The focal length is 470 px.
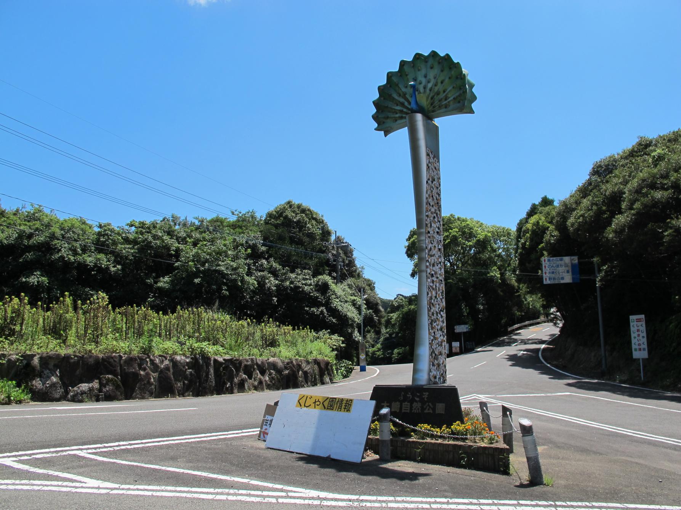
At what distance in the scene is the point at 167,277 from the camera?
2758 cm

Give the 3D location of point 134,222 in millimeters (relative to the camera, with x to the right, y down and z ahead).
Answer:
(-12734, -2036, 29125)

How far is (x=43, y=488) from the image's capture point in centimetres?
471

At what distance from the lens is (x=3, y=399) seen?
11367 millimetres

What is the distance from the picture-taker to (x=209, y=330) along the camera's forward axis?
18547 mm

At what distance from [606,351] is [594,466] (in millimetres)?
23140

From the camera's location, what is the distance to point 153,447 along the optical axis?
22.5 feet

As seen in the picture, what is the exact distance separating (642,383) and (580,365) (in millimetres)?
7897

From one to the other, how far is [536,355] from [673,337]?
14.8 metres

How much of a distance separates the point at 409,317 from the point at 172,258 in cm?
2650

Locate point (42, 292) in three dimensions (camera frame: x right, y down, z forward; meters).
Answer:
(-14.73, 1.86, 23.31)

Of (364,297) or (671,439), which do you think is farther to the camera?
(364,297)

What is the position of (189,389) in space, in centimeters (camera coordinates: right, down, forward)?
(-508, 452, 1588)

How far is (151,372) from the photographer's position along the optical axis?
14570 millimetres

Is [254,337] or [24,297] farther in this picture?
[254,337]

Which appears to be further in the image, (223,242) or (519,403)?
(223,242)

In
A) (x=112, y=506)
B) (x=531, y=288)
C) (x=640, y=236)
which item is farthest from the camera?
(x=531, y=288)

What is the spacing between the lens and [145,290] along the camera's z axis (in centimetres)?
2762

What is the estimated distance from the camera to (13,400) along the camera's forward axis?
11492 mm

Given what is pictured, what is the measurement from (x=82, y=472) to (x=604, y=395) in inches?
712

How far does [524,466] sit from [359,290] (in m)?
38.9

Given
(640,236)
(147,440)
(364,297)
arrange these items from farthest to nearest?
(364,297) > (640,236) > (147,440)

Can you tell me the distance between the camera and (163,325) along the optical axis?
55.6ft
